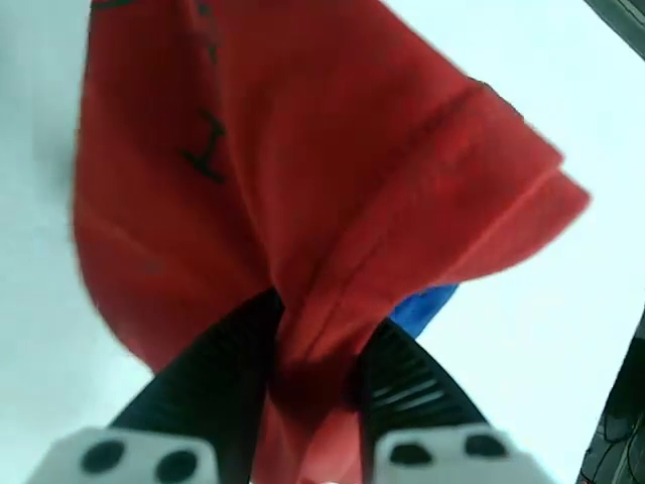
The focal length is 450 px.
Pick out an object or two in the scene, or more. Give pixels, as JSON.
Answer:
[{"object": "red shirt", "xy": [283, 170]}]

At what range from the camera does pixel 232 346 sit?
108 millimetres

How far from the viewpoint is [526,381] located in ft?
1.130

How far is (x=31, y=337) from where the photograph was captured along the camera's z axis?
227mm

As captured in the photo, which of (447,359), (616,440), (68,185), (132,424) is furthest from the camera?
(616,440)

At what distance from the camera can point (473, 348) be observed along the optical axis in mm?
325

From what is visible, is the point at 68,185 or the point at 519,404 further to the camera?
the point at 519,404

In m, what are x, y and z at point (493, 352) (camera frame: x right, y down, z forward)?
(0.117, 0.080, 0.331)

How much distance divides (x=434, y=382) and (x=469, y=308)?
0.238 m

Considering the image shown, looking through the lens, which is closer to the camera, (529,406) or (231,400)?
(231,400)

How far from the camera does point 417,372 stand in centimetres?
9.9

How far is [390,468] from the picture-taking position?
71 millimetres

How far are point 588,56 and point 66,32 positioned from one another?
340 mm

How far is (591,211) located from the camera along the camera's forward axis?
0.351m

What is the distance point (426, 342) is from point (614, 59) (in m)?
0.258

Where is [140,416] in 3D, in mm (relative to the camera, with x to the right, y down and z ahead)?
(-35, 32, 83)

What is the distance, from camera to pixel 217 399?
9.0 cm

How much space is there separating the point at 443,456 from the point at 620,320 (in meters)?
0.371
